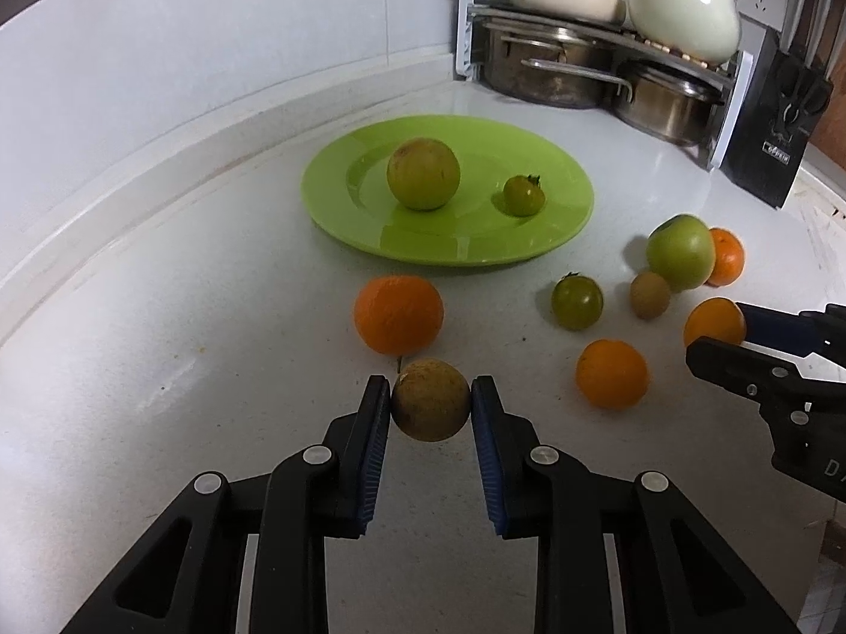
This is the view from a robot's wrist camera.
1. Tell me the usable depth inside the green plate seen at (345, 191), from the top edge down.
About 0.015 metres.
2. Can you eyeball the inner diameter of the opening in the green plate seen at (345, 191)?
About 0.196 metres.
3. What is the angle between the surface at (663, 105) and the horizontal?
About 86 degrees.
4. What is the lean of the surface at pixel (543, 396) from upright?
About 90 degrees.
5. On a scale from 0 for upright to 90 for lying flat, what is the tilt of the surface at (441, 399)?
About 74 degrees.
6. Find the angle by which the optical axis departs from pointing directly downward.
About 39 degrees.
